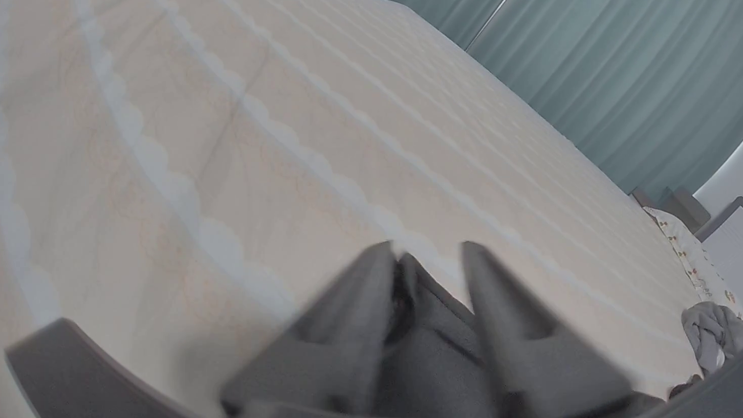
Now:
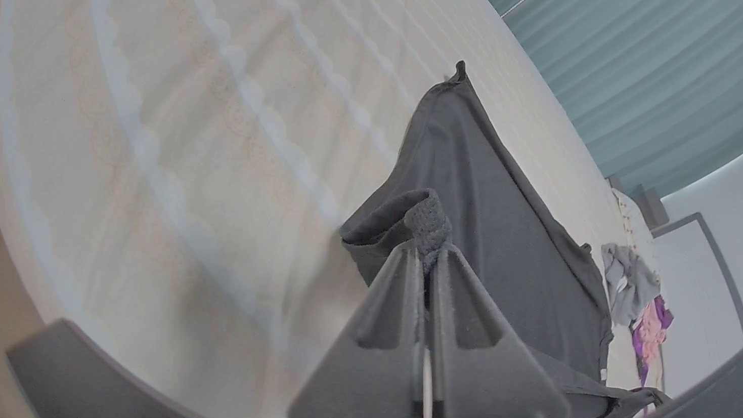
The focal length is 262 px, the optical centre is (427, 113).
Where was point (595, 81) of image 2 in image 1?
[592, 93]
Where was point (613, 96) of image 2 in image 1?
[616, 103]
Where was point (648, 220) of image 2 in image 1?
[691, 226]
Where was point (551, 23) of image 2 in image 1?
[526, 41]
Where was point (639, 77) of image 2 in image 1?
[639, 73]
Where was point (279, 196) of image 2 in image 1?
out of view
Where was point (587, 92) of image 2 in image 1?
[587, 107]
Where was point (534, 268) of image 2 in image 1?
out of view
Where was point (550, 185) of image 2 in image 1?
[622, 315]
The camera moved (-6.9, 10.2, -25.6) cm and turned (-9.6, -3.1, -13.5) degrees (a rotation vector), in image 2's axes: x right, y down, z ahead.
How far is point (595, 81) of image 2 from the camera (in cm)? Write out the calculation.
Same point in image 1: (592, 93)
Lens distortion: too large to triangulate
Depth ≈ 141.9 cm
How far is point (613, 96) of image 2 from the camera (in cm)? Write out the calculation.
Same point in image 1: (616, 103)
Lens distortion: too large to triangulate
Depth ≈ 139.8 cm
